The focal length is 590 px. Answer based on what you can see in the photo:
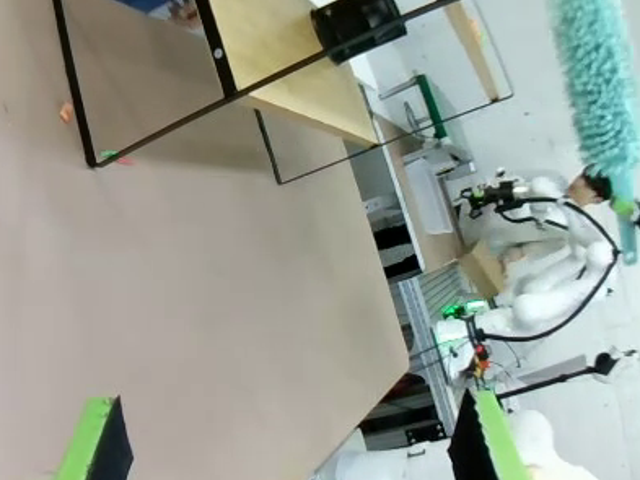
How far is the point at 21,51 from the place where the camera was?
1.544ft

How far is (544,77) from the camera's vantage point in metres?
3.740

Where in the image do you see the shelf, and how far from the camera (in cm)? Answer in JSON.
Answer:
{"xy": [256, 0], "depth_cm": 55.2}

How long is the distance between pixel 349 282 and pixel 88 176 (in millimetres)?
665

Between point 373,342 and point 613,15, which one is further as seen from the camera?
point 373,342

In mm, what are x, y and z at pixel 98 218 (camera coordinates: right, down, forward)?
(-201, -20, 507)

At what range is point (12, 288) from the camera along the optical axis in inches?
15.34

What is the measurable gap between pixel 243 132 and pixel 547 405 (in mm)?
3586

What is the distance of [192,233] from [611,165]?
20.24 inches

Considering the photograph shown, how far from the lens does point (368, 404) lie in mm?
984

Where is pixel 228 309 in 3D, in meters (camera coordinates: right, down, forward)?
(-0.105, 0.081, 0.667)

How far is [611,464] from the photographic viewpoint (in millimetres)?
3526

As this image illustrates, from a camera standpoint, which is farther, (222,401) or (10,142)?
(222,401)

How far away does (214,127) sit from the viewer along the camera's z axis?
2.578 feet

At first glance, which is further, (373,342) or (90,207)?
(373,342)

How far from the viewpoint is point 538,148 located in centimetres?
379.6

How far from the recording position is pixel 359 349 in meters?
1.034

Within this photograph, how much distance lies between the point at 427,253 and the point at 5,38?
2.522 m
